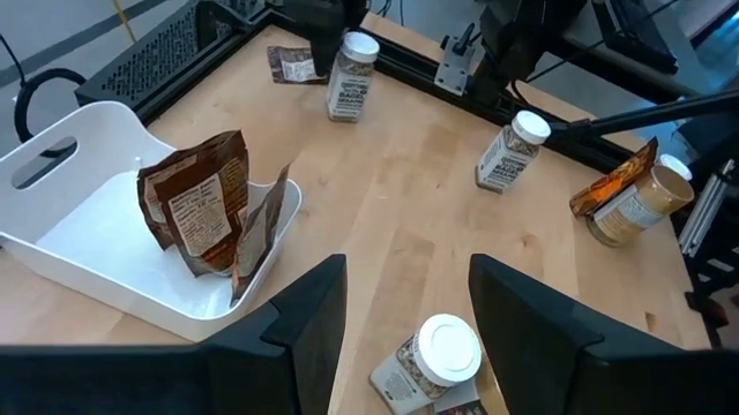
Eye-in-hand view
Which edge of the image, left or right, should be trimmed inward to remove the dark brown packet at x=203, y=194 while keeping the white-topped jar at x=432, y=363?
left
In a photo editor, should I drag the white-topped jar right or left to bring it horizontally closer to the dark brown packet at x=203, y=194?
left
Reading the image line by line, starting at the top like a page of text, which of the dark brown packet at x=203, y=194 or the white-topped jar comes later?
the white-topped jar
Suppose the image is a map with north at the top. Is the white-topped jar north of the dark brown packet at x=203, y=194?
no
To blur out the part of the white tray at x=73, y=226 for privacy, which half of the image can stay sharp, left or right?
right
